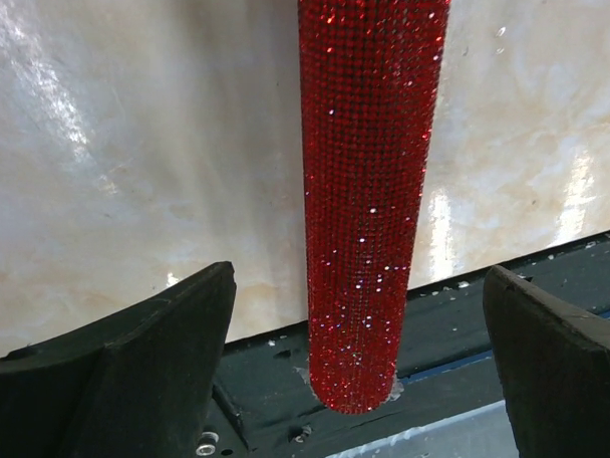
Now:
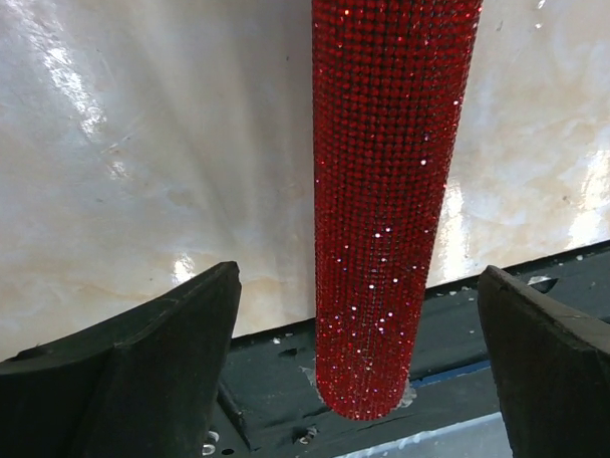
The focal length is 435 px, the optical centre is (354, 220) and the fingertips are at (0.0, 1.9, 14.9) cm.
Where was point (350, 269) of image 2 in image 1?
[339, 271]
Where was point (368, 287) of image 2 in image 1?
[355, 287]
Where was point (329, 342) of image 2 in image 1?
[321, 341]
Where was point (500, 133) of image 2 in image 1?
[471, 145]
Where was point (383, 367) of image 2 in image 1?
[372, 362]
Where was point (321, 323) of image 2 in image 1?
[313, 323]
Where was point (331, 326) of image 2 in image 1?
[322, 325]
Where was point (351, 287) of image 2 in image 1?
[340, 288]
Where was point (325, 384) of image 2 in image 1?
[318, 380]
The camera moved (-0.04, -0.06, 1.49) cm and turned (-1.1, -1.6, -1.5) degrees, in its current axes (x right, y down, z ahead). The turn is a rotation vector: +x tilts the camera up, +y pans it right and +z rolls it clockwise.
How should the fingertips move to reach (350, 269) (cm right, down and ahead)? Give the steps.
In image 1: (339, 271)
Lens distortion: small
Without the rotation = (339, 271) rotated by (1.1, 1.6, 1.5) degrees = (350, 262)
Parallax in y = 262 - 269 = -7 px, too small to triangulate
Estimated depth ≈ 12.8 cm
Right of the camera = (x - centre x) × depth / focal length = (350 - 354) × 12.8 / 435 = -0.1 cm
Down from the camera = (y - centre y) × depth / focal length = (269 - 220) × 12.8 / 435 = 1.4 cm
Offset = (right, down, depth) - fingertips = (-0.1, 1.4, 12.8) - (0.0, 1.9, 14.9) = (-0.1, -0.5, -2.1) cm
If I closed now, would that point be between the fingertips? no
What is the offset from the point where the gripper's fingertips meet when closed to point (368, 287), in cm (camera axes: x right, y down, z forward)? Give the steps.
In image 1: (355, 287)
Lens distortion: small
Without the rotation = (355, 287) rotated by (1.1, 1.6, 1.5) degrees = (365, 279)
Parallax in y = 279 - 287 = -8 px, too small to triangulate
Estimated depth ≈ 13.1 cm
Right of the camera = (x - centre x) × depth / focal length = (368 - 354) × 13.1 / 435 = 0.4 cm
Down from the camera = (y - centre y) × depth / focal length = (287 - 220) × 13.1 / 435 = 2.0 cm
Offset = (right, down, depth) - fingertips = (0.4, 2.0, 13.1) - (0.0, 1.9, 14.9) = (0.4, 0.1, -1.8) cm
If I closed now, would that point be between the fingertips? maybe
